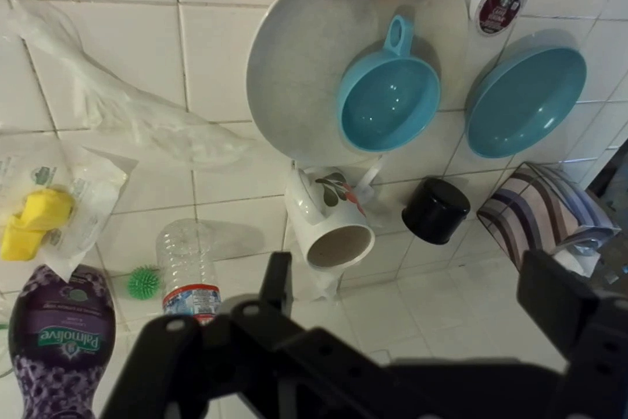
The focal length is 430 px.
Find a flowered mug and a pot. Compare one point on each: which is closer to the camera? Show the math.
Flowered mug: pixel (332, 227), depth: about 43.6 cm
Pot: pixel (436, 210), depth: about 54.5 cm
Compare the depths: 43.6 < 54.5
Answer: flowered mug
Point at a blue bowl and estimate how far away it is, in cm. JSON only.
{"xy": [527, 101], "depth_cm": 50.9}
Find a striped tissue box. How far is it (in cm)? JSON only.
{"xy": [532, 216], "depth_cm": 61.1}
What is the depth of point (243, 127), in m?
0.437
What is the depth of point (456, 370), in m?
0.094
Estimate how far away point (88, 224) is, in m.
0.438
